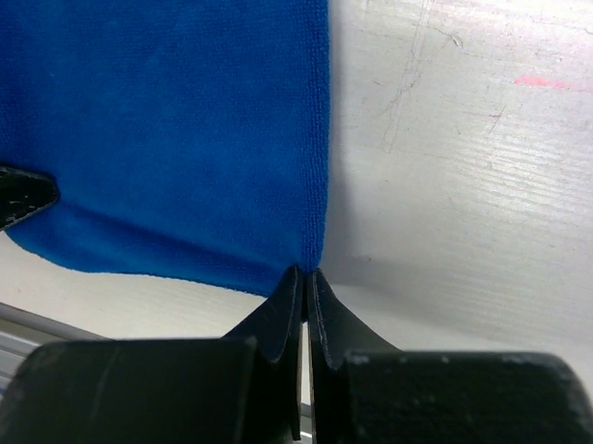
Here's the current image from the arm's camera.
Input: Find the difference in distance from the camera, the spot at pixel [137, 311] versus the spot at pixel [8, 179].
Output: 5.5 cm
Input: what is distance of the spot at pixel [570, 259] to the camera
Output: 13.0 cm
Input: How far off is the spot at pixel [8, 328] from whoever took this picture?
Output: 25.3 cm
Input: Between the spot at pixel [128, 66] and the spot at pixel [137, 311], what's the distance?
Output: 12.8 cm
Input: How far does the camera sit from the spot at pixel [108, 82]?
Output: 15.0 cm
Input: what is distance of the spot at pixel [502, 50] to the camera
Output: 11.1 cm
